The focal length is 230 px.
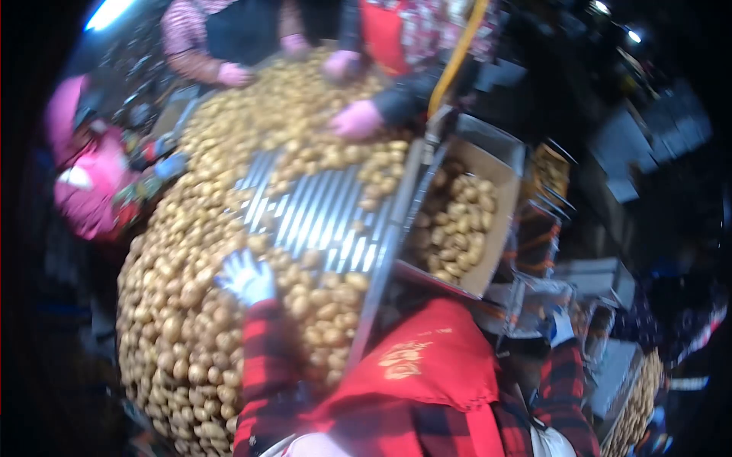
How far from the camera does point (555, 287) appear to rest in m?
0.609

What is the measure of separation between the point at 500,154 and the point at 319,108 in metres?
0.626

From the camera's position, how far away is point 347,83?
663 mm

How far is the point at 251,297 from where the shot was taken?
449 millimetres

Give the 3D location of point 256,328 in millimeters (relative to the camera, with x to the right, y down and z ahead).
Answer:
(-234, 180, 375)

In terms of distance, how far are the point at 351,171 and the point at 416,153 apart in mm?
186

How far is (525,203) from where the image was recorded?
2.352 ft

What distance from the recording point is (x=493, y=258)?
1.917 feet

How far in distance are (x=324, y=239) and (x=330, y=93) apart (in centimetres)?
48.6

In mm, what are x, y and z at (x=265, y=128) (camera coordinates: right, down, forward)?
(-363, -335, 626)

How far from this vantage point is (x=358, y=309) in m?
0.478

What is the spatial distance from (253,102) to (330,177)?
0.435 meters

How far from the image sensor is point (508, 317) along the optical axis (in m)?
0.580

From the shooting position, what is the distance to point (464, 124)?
2.456 feet

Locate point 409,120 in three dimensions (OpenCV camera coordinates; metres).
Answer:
(0.083, -0.314, 0.590)

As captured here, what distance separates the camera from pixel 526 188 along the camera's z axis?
700 millimetres
